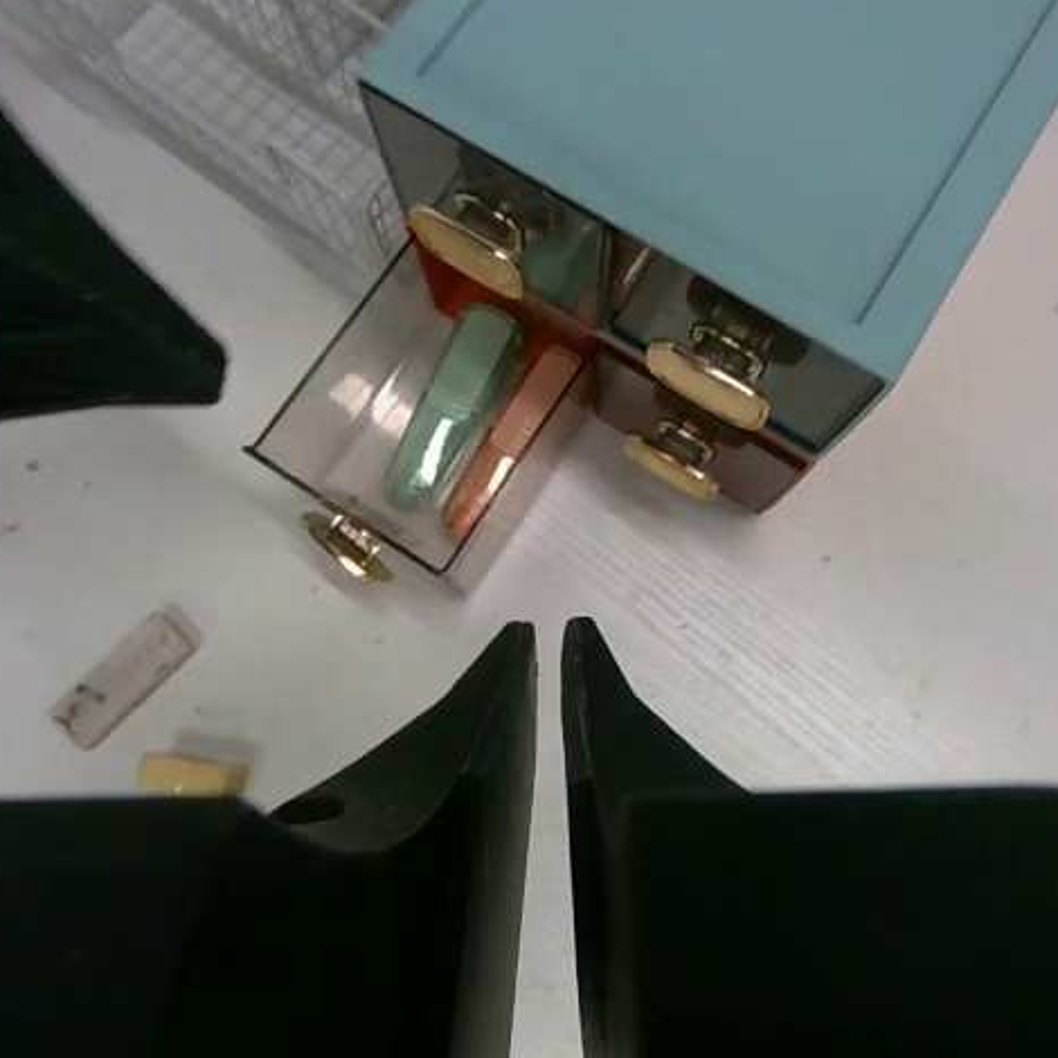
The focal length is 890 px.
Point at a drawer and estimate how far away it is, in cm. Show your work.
Pixel: (426, 428)
Edges: (321, 357), (529, 503)
Apparent span = √((529 − 321)² + (503 − 357)²) = 254 px
Physical span ≈ 10.6 cm
Depth = focal length × physical span / apparent span = 890 × 10.6 / 254 = 37.1 cm
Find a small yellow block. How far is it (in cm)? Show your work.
Pixel: (169, 775)
Edges: (141, 771), (246, 779)
Apparent span = √((246 − 141)² + (779 − 771)²) = 105 px
Physical span ≈ 3.6 cm
Depth = focal length × physical span / apparent span = 890 × 3.6 / 105 = 30.5 cm
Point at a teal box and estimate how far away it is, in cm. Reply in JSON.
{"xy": [770, 163], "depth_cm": 23.1}
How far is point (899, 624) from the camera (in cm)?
35.3
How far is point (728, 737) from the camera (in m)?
0.342
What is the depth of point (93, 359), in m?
0.210
